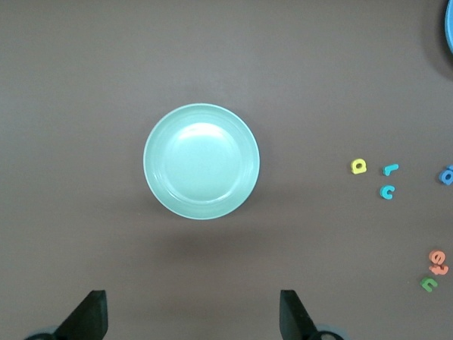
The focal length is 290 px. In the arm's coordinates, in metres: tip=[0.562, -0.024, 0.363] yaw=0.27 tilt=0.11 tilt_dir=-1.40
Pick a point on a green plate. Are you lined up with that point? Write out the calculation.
Green plate: at (201, 162)
Spot straight below the gripper: (209, 180)
Error right in the image ≈ -0.013 m
Error up in the image ≈ 0.033 m
Image right, in the arm's axes = (cos(yaw), sin(yaw)) = (cos(0.27), sin(0.27)) = (0.964, 0.267)
Image up, in the arm's axes = (-sin(yaw), cos(yaw)) = (-0.267, 0.964)
Move = error right × image right + error up × image up = -0.013 × (0.964, 0.267) + 0.033 × (-0.267, 0.964) = (-0.021, 0.028) m
New position = tip + move = (0.562, -0.024) + (-0.021, 0.028) = (0.541, 0.004) m
Length of the move = √((-0.021)² + 0.028²) = 0.035 m
Lined up (within 0.02 m)? 0.035 ≥ 0.02, so no
